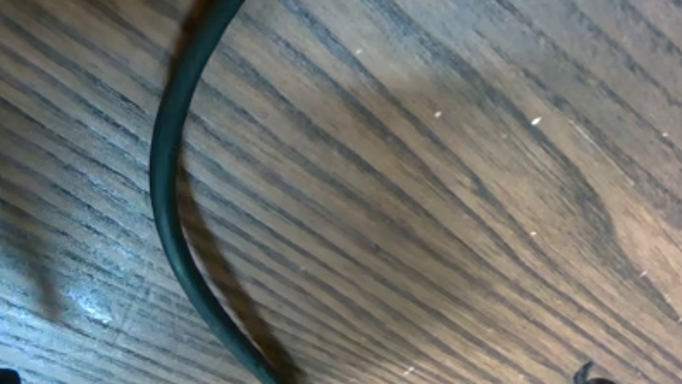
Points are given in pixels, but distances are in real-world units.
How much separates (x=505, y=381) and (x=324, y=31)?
10.2 centimetres

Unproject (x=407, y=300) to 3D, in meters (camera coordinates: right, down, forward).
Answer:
(0.014, 0.023, 0.122)

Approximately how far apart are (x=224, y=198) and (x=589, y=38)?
0.069 metres

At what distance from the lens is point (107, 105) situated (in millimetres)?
86

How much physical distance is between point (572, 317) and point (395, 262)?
0.051 m

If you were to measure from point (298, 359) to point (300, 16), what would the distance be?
7.4 cm

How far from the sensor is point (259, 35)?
0.086 m

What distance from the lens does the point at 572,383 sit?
15.0 cm

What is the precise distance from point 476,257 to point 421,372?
34mm

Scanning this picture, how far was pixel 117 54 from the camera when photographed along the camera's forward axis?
83 millimetres

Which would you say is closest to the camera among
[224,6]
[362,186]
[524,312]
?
[224,6]

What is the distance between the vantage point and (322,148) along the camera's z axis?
99 mm

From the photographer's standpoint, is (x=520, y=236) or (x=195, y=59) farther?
(x=520, y=236)

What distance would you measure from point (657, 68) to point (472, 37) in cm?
3.8

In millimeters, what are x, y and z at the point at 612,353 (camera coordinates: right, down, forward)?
(70, 42, 147)

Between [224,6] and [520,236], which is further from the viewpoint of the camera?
[520,236]

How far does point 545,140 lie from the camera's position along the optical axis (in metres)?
0.108

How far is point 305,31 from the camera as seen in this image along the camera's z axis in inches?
3.45

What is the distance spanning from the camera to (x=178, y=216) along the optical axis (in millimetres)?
97

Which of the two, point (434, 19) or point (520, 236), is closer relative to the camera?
point (434, 19)

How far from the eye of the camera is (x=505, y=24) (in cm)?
9.5

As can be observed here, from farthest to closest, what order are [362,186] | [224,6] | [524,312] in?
[524,312], [362,186], [224,6]

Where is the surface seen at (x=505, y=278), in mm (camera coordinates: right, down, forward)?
(36, 19, 125)
